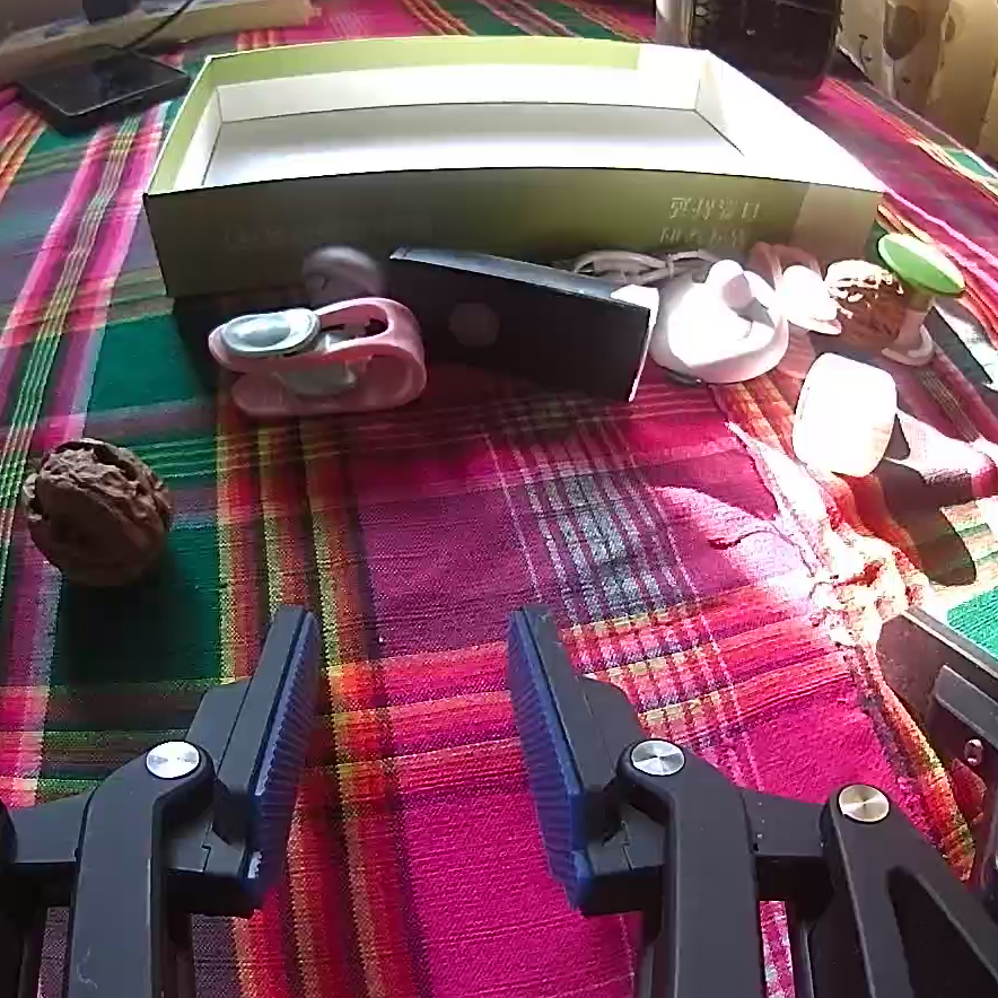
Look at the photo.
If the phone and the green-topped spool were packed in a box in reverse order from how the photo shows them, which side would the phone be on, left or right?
Right.

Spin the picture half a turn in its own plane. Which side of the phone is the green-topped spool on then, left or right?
Left.

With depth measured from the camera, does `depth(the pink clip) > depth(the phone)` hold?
No.

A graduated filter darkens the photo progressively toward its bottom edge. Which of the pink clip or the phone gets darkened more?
The pink clip.

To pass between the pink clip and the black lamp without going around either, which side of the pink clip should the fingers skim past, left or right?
Right.

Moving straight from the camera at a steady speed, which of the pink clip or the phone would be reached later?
The phone.

